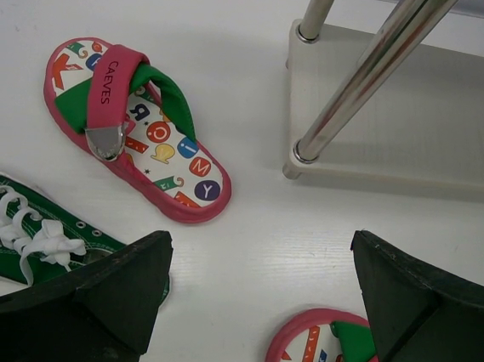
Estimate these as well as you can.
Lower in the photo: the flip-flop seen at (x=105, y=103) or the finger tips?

The finger tips are lower in the photo.

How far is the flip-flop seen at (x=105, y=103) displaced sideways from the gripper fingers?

For the fingers to line up with the flip-flop seen at (x=105, y=103), the hand should shift 15.8 cm to the left.

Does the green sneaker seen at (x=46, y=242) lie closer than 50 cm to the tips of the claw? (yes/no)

Yes.

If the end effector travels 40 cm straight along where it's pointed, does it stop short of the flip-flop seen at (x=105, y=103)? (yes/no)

No.

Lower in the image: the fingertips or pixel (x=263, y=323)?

In the image, pixel (x=263, y=323) appears lower than the fingertips.

